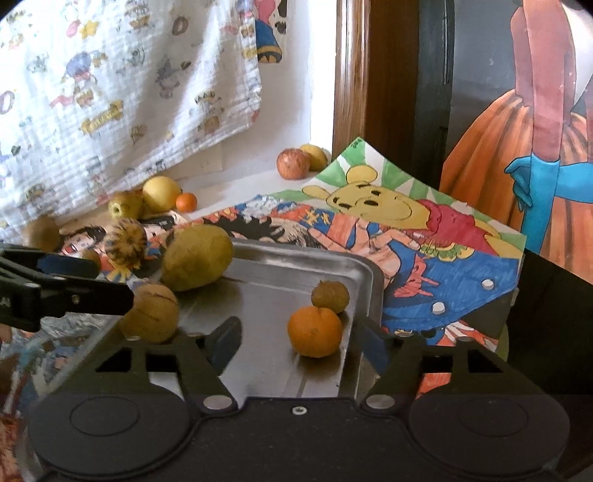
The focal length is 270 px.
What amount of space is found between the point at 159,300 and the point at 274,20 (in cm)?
54.2

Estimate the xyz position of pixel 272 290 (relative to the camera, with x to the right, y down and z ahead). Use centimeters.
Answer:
(-2.5, 3.0, 24.1)

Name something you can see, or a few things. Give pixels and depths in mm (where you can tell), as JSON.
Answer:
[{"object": "printed cloth", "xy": [111, 92], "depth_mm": 268}, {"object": "small brown fruit", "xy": [329, 296], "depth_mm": 205}, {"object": "painted board", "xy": [537, 148]}, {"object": "orange", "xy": [315, 332], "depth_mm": 170}]

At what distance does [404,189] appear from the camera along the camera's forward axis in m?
0.462

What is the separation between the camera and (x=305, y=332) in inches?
6.77

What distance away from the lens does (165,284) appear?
0.739 feet

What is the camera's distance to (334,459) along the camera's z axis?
0.129ft

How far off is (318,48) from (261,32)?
0.454 feet

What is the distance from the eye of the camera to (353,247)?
28.6 centimetres

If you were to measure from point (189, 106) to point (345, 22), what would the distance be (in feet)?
1.128

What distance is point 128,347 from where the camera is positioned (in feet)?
0.231

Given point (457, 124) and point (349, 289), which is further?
point (457, 124)

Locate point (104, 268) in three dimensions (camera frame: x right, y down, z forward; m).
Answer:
(-0.221, 0.014, 0.256)

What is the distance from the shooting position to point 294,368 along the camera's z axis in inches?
6.82

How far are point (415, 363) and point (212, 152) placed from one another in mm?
481

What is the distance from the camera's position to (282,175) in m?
0.511

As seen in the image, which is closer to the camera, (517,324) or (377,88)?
(377,88)

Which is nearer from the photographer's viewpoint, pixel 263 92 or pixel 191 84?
pixel 191 84
